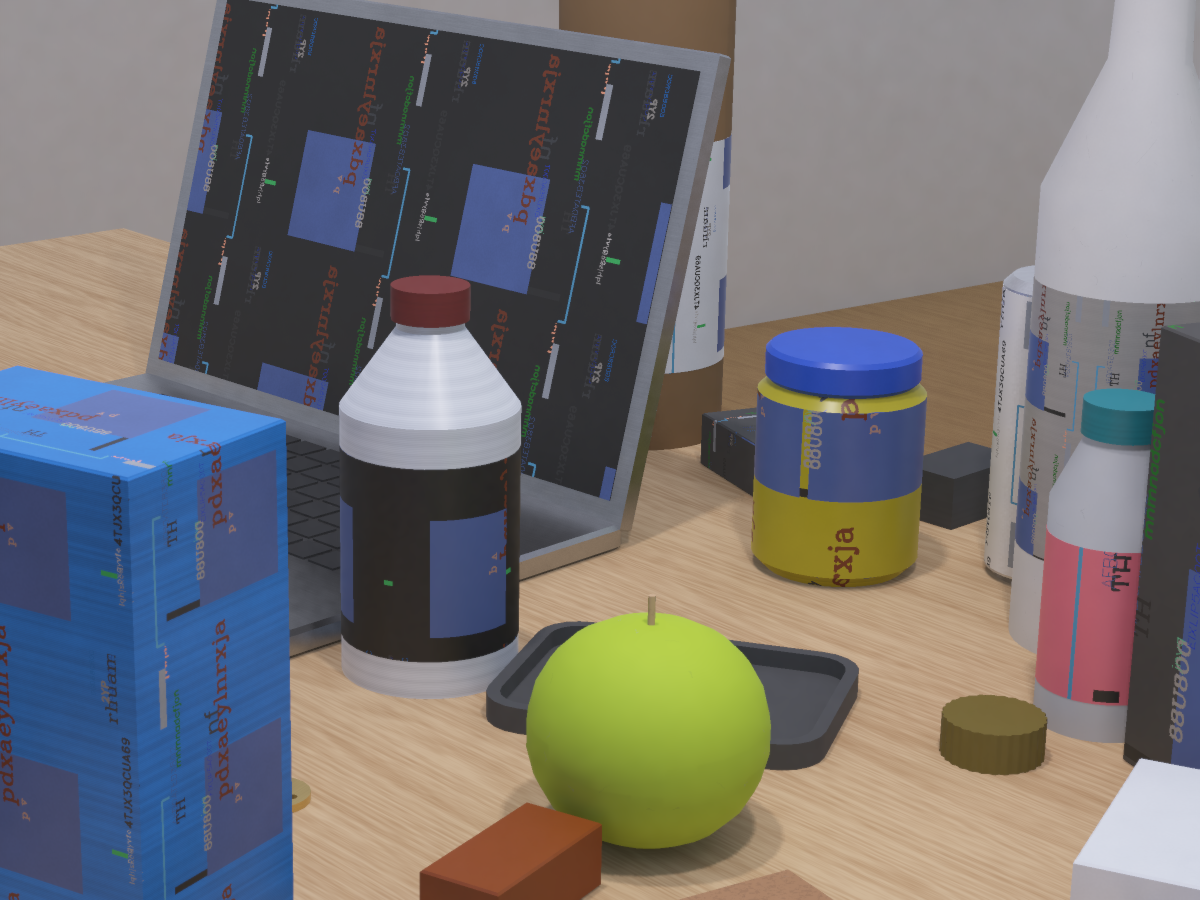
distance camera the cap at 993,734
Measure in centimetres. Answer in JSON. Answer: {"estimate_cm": 90.2}
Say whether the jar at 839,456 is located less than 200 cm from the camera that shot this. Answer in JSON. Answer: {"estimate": true}
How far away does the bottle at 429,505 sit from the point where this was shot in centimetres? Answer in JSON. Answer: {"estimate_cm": 93.8}
